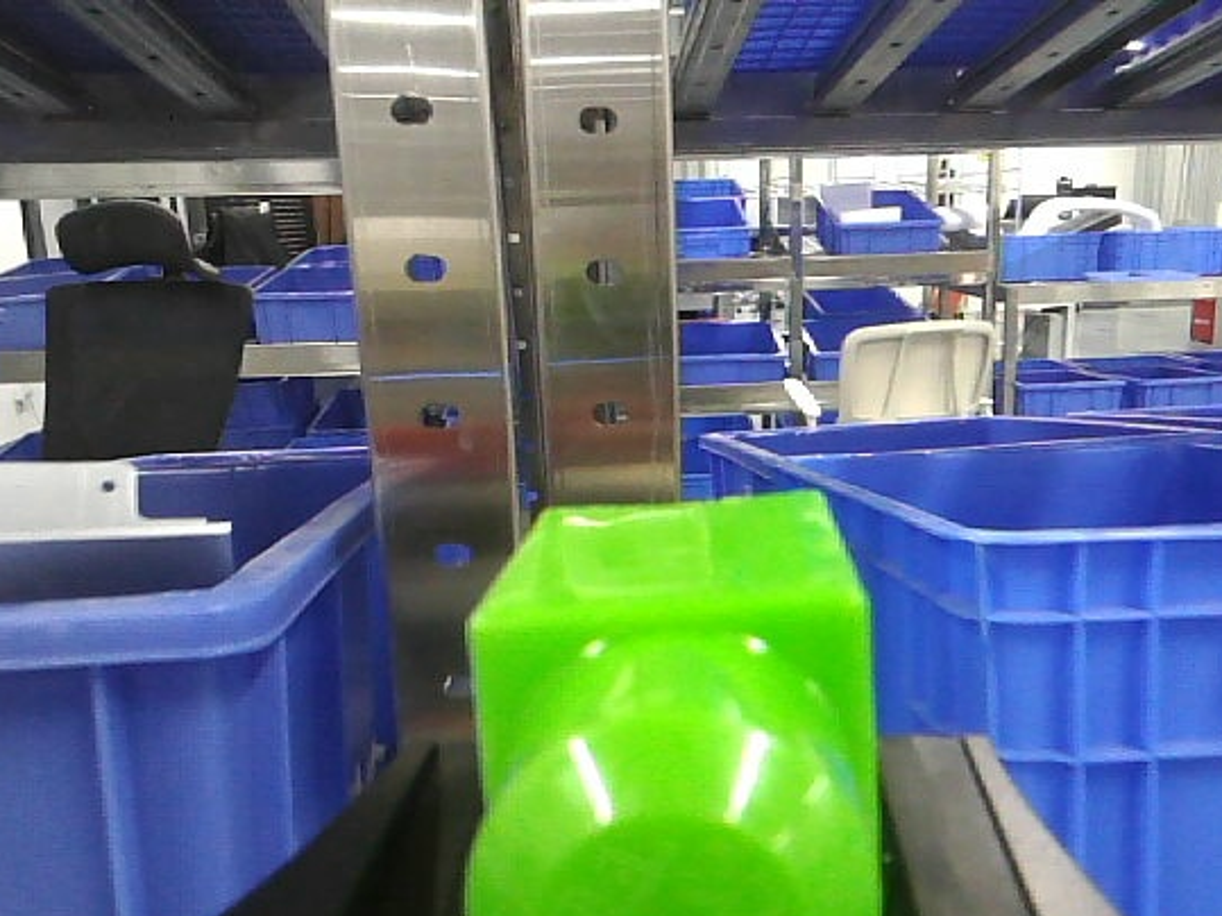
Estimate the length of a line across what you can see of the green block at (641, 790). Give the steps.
Actual span ~ 3.1 cm
Edge pixels: (484, 790), (878, 790)
Span in the image = 878 - 484 = 394 px
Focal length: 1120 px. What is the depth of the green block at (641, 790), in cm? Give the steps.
Depth = focal length * actual span / span in the image = 1120 * 3.1 / 394 = 8.8 cm
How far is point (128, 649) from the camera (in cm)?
27.4
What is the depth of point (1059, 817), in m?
0.381
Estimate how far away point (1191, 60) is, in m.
0.993
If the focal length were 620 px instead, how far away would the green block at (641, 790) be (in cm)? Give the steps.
Depth = focal length * actual span / span in the image = 620 * 3.1 / 394 = 4.9 cm
